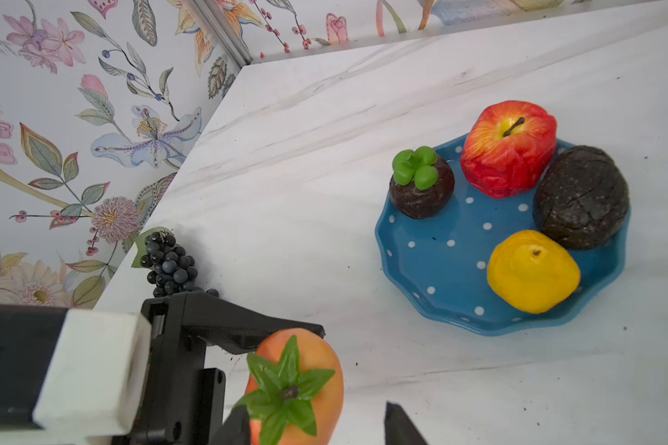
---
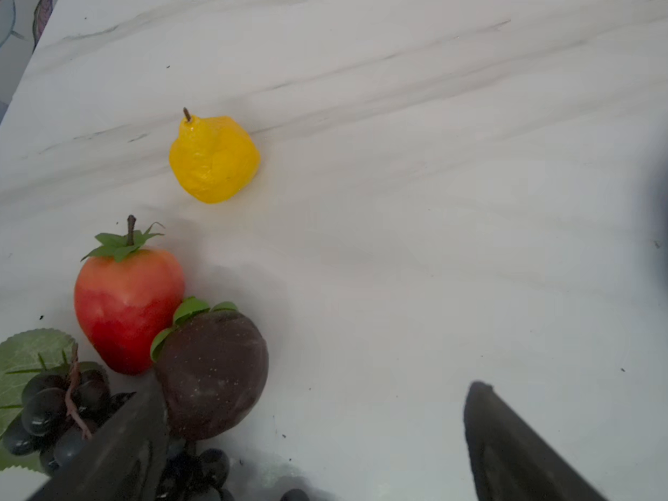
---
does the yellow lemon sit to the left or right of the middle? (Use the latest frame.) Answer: Left
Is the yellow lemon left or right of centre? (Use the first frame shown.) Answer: Right
